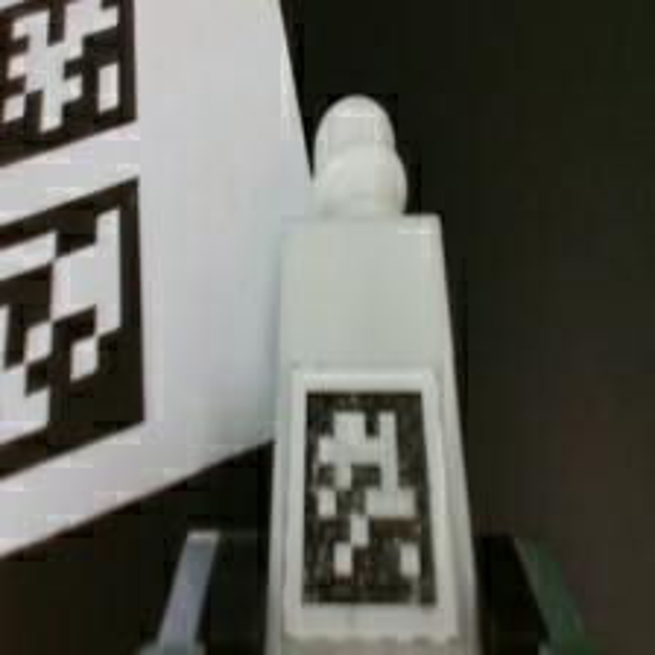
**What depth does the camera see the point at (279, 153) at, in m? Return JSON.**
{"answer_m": 0.135}

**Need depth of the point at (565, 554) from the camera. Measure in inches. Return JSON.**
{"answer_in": 3.9}

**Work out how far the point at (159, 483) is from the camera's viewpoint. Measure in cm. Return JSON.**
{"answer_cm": 10.5}

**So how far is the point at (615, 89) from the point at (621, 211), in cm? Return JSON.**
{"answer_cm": 2.8}

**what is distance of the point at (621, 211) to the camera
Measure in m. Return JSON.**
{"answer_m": 0.126}

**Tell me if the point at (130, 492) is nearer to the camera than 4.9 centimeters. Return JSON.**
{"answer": false}

